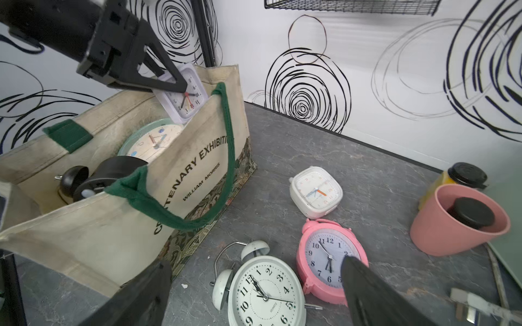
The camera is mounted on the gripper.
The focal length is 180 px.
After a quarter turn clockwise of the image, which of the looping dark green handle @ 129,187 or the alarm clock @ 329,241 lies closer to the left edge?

the alarm clock

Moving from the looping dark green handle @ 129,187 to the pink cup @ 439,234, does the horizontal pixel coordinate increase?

yes

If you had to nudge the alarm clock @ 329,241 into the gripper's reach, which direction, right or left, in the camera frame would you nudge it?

left

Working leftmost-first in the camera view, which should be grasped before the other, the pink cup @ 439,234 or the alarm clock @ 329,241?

the alarm clock

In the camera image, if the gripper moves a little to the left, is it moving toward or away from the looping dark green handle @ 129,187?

toward

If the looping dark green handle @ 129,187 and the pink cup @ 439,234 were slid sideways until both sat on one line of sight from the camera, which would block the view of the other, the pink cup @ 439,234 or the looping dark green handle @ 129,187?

the looping dark green handle

